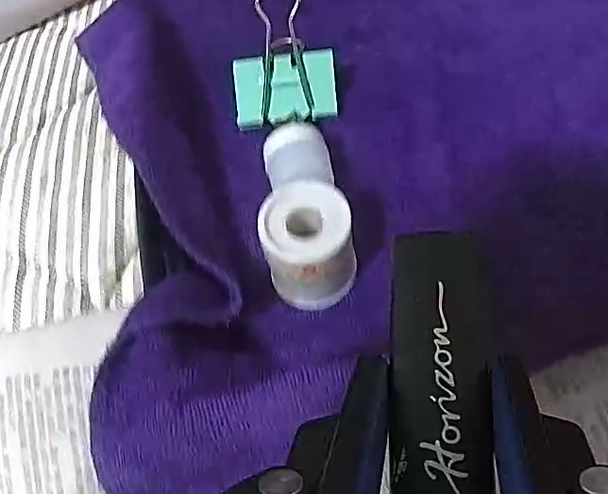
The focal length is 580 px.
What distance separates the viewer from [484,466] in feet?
0.34

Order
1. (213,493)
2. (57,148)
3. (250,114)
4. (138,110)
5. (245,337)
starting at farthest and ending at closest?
1. (57,148)
2. (250,114)
3. (138,110)
4. (245,337)
5. (213,493)

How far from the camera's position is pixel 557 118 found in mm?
222

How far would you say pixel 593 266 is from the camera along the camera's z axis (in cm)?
18.7

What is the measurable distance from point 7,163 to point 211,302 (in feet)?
0.49

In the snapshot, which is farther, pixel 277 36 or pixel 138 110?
pixel 277 36

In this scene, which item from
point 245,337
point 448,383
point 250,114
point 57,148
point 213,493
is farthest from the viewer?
point 57,148

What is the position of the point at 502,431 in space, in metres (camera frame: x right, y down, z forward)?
(0.036, 0.035, 0.099)

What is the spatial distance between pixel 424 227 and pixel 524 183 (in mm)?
44

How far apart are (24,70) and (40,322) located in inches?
6.06

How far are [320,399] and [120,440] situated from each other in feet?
0.19

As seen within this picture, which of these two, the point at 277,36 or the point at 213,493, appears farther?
the point at 277,36

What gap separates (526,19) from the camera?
0.26m

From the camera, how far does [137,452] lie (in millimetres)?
147

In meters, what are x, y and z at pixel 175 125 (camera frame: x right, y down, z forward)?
(-0.050, -0.045, 0.212)

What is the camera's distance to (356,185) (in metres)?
0.21

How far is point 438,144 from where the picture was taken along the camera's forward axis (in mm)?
220

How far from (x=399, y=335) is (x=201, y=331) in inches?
2.71

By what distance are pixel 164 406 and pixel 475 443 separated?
0.265ft

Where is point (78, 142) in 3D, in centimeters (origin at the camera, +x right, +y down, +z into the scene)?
(-10.6, -4.6, 25.2)

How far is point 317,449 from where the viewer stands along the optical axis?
0.307ft

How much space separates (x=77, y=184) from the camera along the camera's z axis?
0.24 meters

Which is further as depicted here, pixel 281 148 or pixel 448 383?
pixel 281 148
